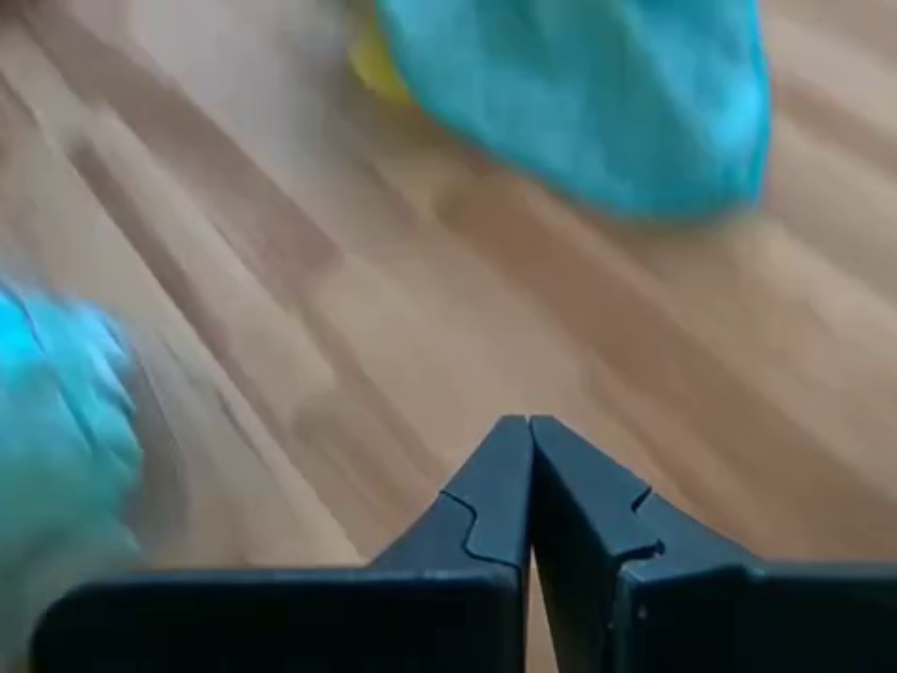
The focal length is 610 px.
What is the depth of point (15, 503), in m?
0.212
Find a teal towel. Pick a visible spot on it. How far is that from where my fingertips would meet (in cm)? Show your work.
Where the fingertips would meet: at (536, 441), depth: about 10.9 cm
Teal towel: at (608, 90), depth: about 28.1 cm
Ahead = object depth - fingertip depth = 28.1 - 10.9 = 17.2 cm
Right of the fingertips: about 5.0 cm
Down from the fingertips: about -13.3 cm
Straight-line distance = sqrt(ahead^2 + right^2 + down^2) = sqrt(17.2^2 + 5.0^2 + (-13.3)^2) = 22.3 cm
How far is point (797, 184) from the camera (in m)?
0.257
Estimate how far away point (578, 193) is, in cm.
28.5
